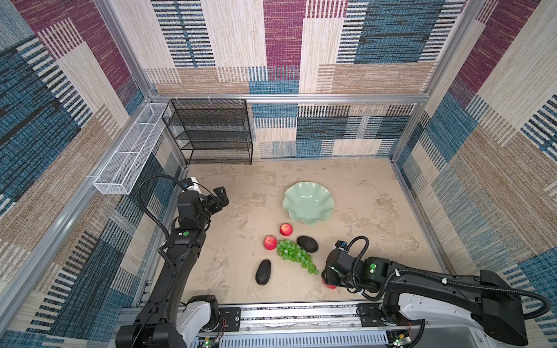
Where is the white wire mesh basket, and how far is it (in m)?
(118, 175), 0.715 m
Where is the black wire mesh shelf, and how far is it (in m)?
(203, 131), 1.125 m
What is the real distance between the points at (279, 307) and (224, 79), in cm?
91.0
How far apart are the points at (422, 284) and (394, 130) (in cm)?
84.8
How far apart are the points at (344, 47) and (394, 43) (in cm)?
18.2
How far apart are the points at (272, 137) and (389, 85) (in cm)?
58.6
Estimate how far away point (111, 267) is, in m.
0.74
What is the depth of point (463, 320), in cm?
49.6
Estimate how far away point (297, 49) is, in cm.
82.2
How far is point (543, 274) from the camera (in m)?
0.56
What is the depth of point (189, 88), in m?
0.94
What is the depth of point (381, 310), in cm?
67.5
